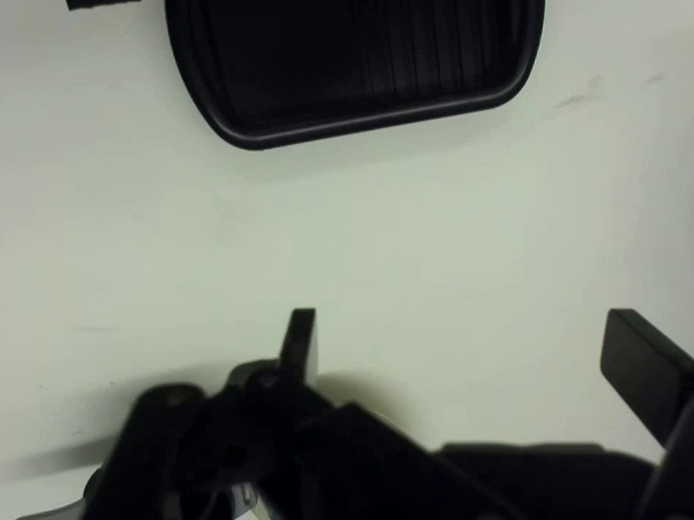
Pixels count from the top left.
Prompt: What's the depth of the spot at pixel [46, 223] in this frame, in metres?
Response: Maybe 0.416 metres.

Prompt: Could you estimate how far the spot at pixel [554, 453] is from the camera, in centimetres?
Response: It's 9.5 centimetres away.

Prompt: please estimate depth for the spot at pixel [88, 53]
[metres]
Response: It's roughly 0.382 metres from the lens.

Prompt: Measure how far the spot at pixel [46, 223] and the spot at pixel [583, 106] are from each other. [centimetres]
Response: Around 43.5 centimetres, point to point.

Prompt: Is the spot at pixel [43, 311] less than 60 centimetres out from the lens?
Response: yes

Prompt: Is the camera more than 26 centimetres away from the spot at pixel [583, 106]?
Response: yes

